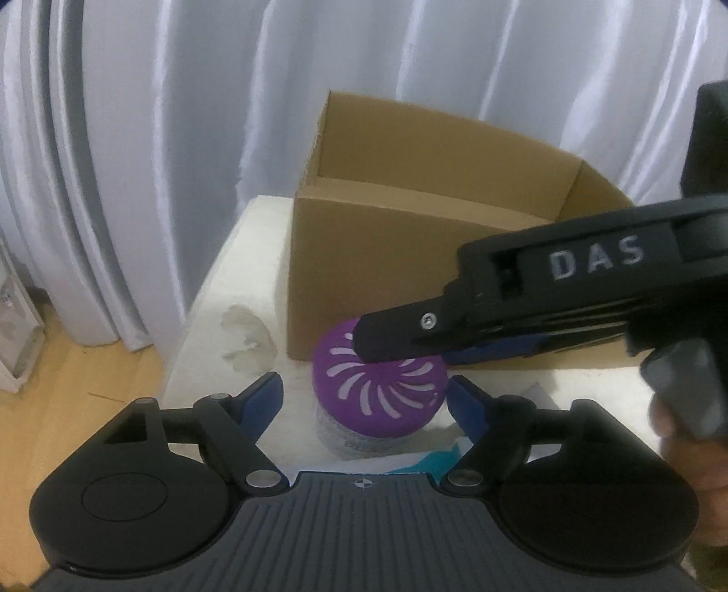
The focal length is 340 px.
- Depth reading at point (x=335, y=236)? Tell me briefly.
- 15.0cm or so.
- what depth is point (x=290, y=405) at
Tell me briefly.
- Depth: 18.7cm.
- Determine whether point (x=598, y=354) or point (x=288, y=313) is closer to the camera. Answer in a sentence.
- Point (x=288, y=313) is closer to the camera.
